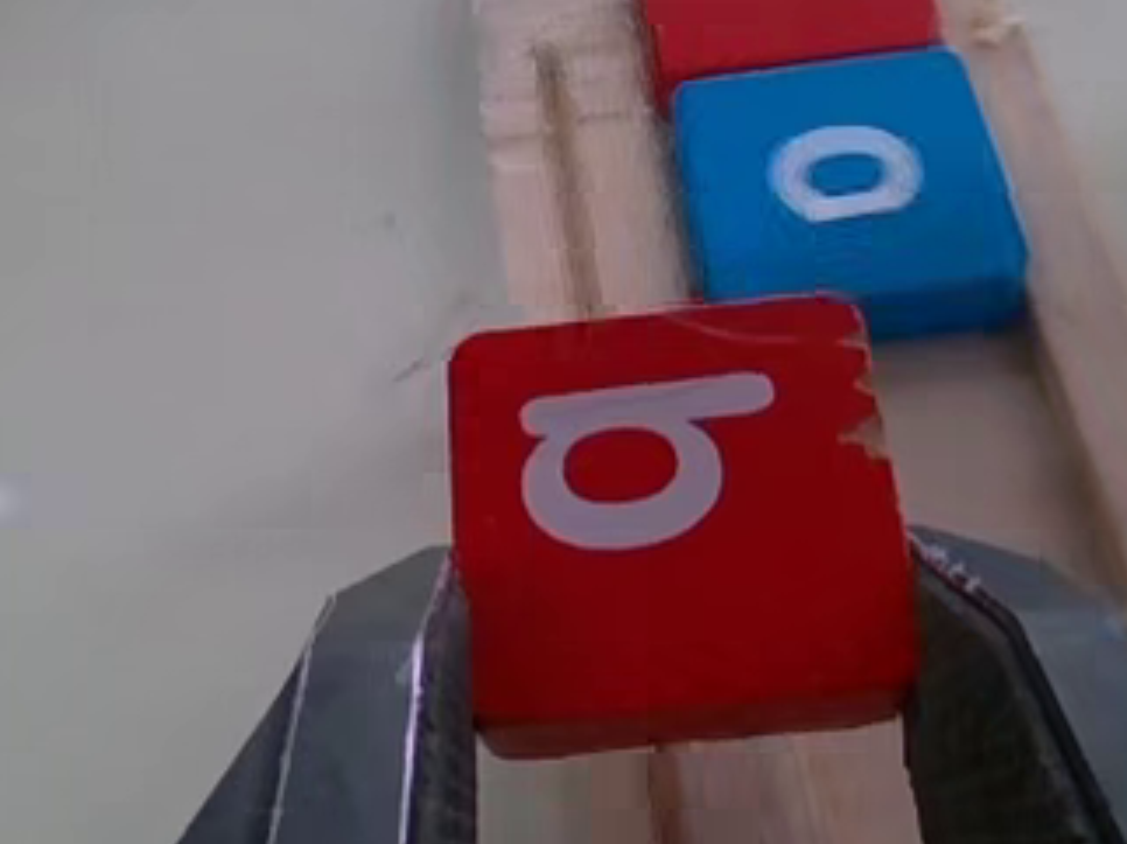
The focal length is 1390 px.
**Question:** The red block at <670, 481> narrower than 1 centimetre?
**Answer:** no

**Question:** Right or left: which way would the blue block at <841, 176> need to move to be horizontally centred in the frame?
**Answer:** left

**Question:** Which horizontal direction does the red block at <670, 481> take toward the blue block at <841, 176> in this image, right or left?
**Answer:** right

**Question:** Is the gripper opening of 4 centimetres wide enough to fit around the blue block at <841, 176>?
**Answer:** yes

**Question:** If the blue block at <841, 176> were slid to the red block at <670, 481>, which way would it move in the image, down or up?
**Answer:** down

